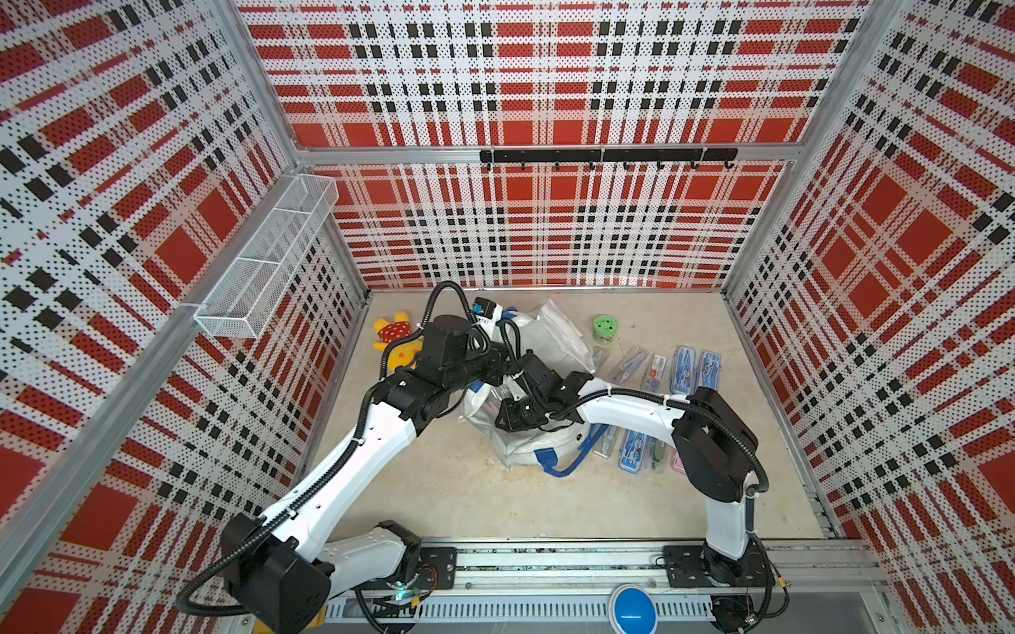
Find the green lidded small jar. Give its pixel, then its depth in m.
(605, 326), 1.083 m
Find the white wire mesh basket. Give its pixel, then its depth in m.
(241, 303), 0.695 m
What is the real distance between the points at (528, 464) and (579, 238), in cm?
69.3
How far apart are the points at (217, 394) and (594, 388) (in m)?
0.67
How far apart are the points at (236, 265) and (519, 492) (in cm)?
70.7
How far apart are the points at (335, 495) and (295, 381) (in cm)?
61.6
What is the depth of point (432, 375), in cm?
56.5
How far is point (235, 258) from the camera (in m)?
0.70
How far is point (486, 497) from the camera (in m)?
0.84
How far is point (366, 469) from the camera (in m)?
0.46
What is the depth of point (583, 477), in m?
0.87
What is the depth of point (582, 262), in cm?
122.7
